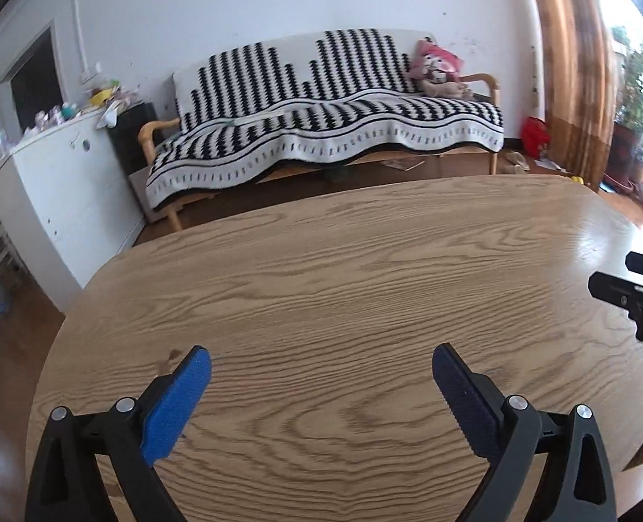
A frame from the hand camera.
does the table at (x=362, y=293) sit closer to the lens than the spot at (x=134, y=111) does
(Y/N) Y
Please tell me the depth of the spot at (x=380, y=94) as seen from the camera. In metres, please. 1.304 metres
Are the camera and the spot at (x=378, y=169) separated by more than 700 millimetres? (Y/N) Y
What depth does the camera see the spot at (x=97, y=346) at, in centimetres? 27.0 centimetres
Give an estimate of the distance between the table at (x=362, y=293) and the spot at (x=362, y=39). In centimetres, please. 161.5 centimetres
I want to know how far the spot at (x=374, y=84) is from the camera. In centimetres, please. 129.2 centimetres
